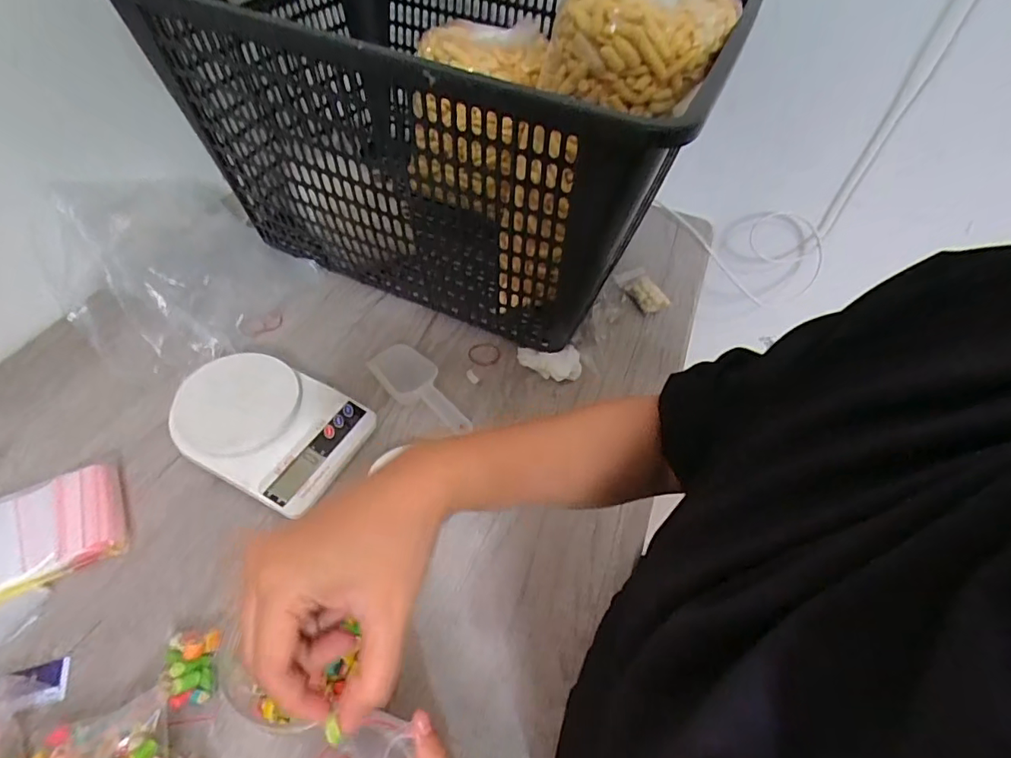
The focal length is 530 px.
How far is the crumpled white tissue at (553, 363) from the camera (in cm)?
61.1
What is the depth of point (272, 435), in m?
0.500
